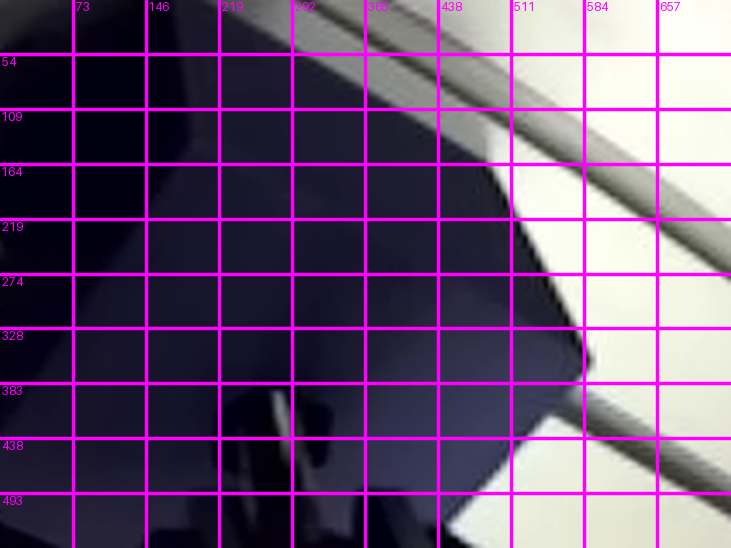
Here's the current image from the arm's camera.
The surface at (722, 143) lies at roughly 273 mm from the camera.
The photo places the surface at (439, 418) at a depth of 209 mm.
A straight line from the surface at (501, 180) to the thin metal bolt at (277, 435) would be 96 mm long.
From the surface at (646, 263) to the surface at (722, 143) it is 32 mm.
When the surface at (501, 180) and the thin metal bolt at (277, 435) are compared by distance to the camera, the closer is the thin metal bolt at (277, 435).
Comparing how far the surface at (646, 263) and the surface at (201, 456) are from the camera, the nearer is the surface at (201, 456).
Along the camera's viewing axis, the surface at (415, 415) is 209 mm out.
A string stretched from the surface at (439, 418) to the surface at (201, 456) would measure 38 mm.
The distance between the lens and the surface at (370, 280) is 195 mm.
